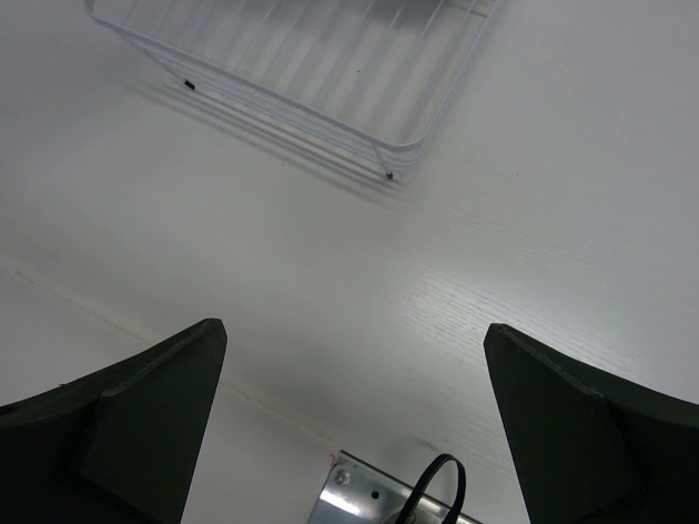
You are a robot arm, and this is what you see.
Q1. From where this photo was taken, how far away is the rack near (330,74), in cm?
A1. 43.9 cm

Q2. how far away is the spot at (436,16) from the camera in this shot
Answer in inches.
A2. 17.1 in

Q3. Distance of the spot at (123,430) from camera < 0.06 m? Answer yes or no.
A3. no

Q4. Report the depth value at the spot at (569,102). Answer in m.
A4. 0.396 m

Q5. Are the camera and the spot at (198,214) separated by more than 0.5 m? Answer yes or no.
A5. no

